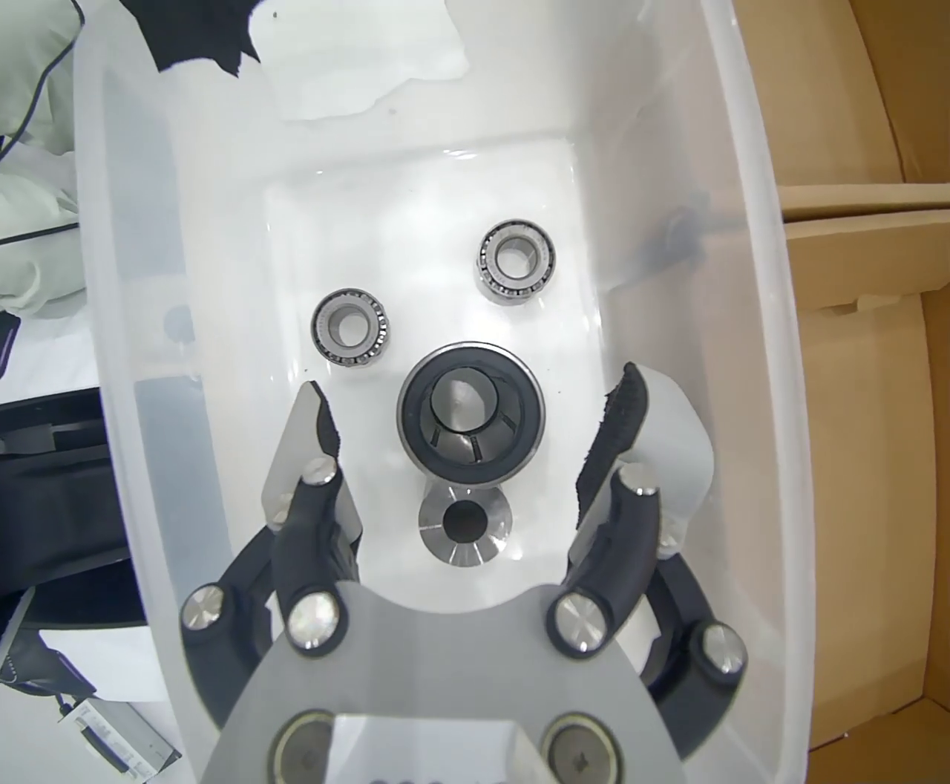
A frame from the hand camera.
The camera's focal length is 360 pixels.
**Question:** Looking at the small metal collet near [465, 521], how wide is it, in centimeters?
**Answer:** about 3.7 cm

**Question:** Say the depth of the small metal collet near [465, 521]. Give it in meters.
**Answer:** about 0.141 m

